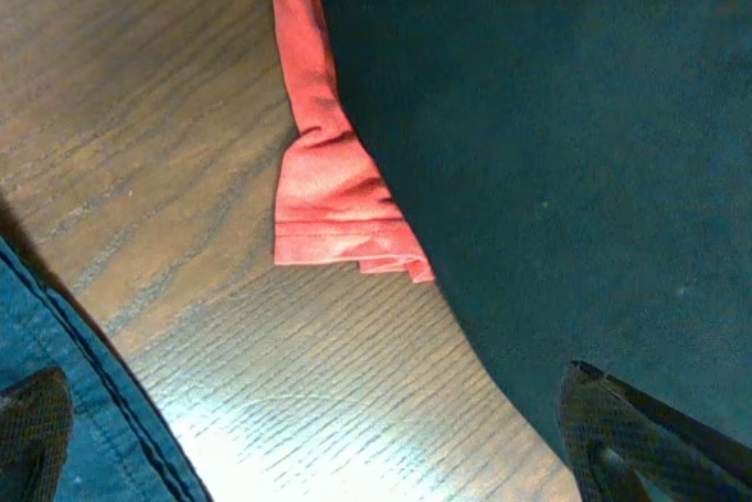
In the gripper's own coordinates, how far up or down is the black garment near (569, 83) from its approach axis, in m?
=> 0.035 m up.
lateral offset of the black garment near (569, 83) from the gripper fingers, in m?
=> 0.125 m right.
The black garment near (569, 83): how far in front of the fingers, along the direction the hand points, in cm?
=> About 17.6 cm.
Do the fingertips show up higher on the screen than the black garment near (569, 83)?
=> No.
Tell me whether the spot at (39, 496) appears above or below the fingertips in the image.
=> Below.
